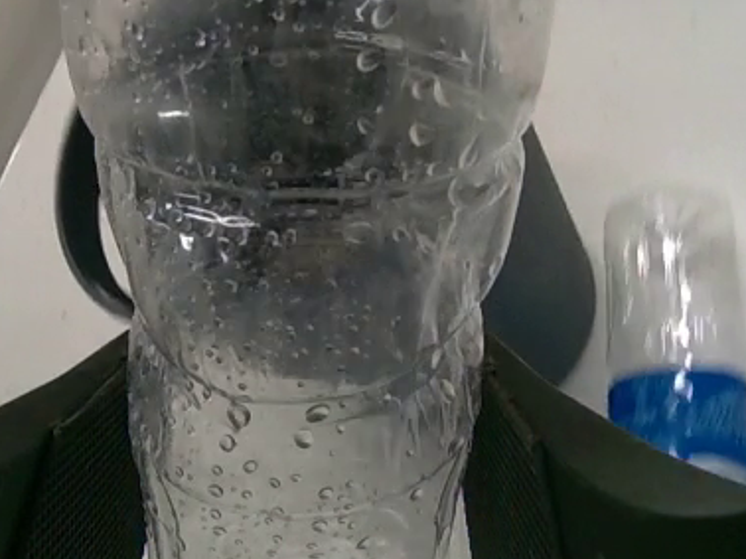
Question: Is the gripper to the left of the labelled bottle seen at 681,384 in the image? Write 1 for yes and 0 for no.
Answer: 1

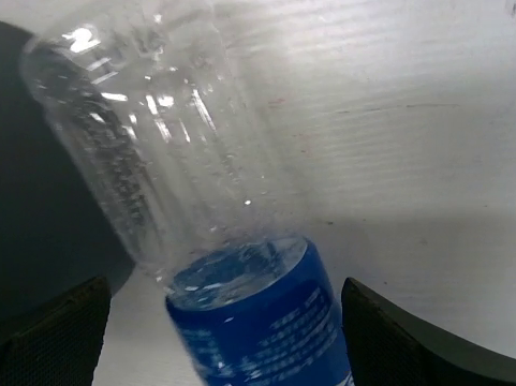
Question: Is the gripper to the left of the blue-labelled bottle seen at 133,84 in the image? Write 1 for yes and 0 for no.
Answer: 0

